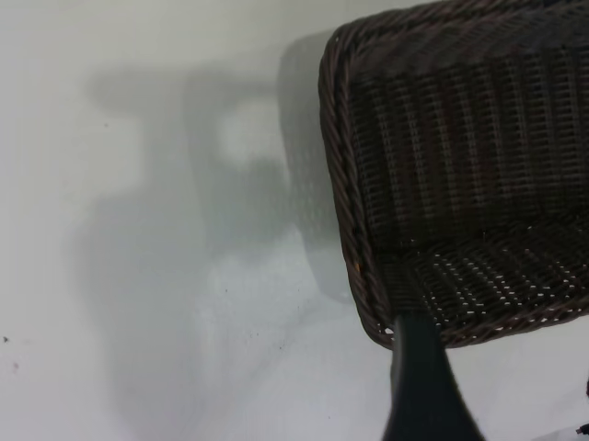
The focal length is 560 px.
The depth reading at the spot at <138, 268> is 407 mm.
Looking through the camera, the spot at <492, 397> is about 478 mm away.
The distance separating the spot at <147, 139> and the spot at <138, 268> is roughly 93 mm.
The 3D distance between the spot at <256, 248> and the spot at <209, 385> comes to 110 mm.
